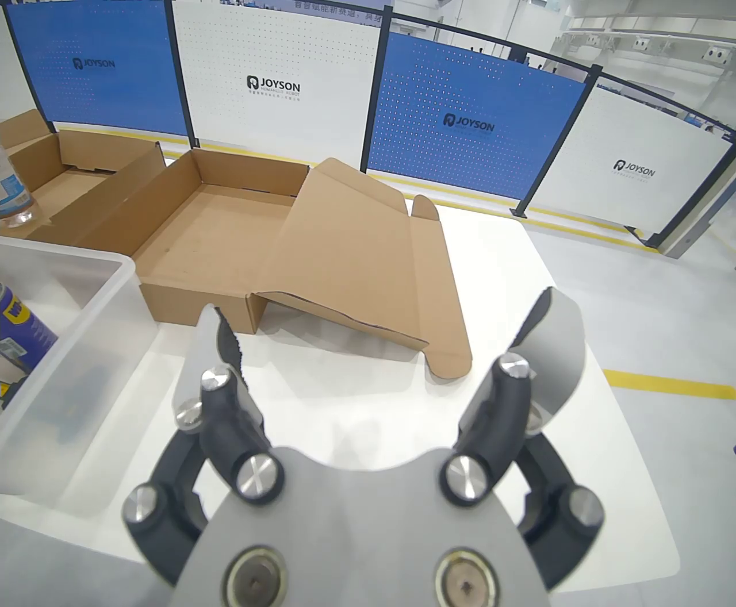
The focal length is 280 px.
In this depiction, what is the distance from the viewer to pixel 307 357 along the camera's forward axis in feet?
1.015

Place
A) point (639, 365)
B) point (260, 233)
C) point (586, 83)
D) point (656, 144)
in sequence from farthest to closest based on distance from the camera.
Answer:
point (656, 144) > point (586, 83) > point (639, 365) > point (260, 233)

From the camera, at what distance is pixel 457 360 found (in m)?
0.331

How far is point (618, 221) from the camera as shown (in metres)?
2.425

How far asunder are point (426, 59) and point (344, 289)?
2.185 meters

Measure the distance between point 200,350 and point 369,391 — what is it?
22.8cm

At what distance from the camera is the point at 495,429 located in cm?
6.7

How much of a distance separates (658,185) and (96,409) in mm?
3441

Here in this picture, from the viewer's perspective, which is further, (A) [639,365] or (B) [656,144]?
(B) [656,144]

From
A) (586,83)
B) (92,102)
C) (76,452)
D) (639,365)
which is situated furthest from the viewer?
(92,102)

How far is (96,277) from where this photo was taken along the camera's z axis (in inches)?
9.93

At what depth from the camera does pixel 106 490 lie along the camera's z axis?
0.199 meters

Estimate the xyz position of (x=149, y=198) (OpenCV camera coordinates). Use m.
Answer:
(-0.319, -0.136, 0.386)

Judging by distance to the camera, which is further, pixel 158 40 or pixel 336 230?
pixel 158 40

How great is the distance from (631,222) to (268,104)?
3321mm

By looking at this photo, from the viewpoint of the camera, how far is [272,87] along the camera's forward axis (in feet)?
6.516

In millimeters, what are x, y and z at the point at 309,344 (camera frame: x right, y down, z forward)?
(-67, 61, 321)

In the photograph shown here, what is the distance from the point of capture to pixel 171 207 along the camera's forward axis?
17.09 inches

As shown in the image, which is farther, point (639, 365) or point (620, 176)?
point (620, 176)

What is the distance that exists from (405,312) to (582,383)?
24.6cm

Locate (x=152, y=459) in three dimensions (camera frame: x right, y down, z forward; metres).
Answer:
(-0.183, 0.142, 0.220)

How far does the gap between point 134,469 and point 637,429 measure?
5.689ft

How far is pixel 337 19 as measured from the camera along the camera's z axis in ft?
5.721
